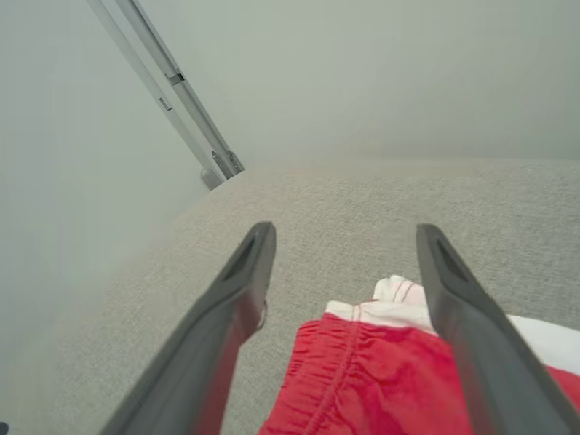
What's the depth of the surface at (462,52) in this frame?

Somewhere near 50.5 centimetres.

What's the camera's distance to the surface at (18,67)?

The depth is 75.6 centimetres.

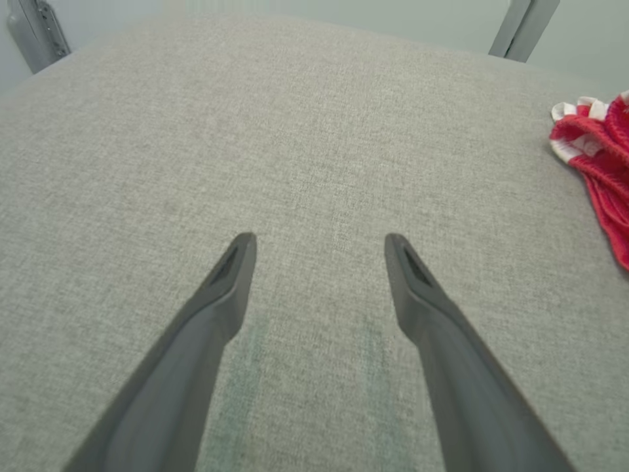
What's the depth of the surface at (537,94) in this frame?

Somewhere near 27.1 centimetres.

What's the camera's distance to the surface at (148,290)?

The depth is 14.0 centimetres.

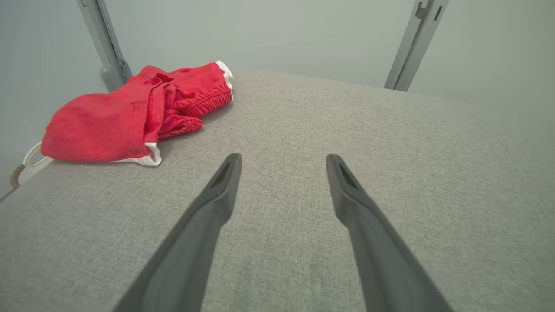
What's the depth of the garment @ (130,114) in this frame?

Somewhere near 21.3 centimetres.

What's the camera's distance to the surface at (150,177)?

The depth is 20.5 centimetres.

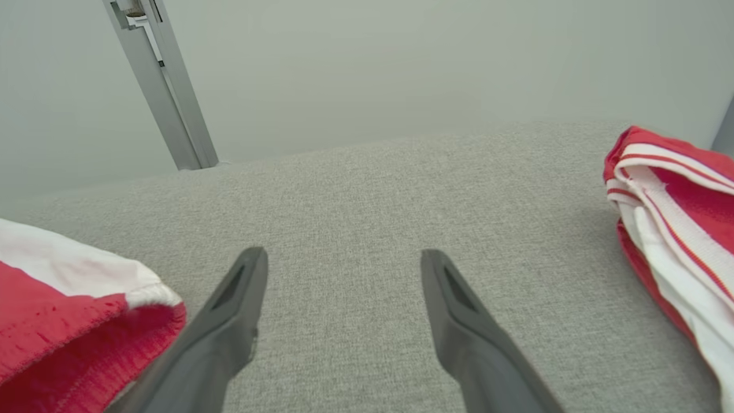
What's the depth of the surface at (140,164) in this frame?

Somewhere near 64.4 centimetres.

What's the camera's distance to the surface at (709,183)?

The depth is 18.8 centimetres.

